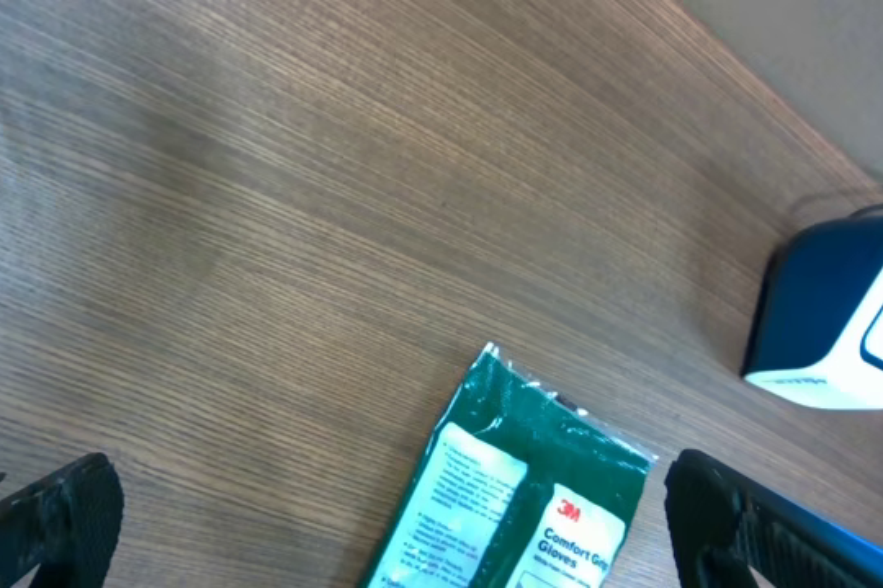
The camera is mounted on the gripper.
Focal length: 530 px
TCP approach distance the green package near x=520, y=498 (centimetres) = 13.0
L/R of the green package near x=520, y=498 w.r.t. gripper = right
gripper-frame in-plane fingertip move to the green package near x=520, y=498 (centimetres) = 6.5 to the right / 14.4 down
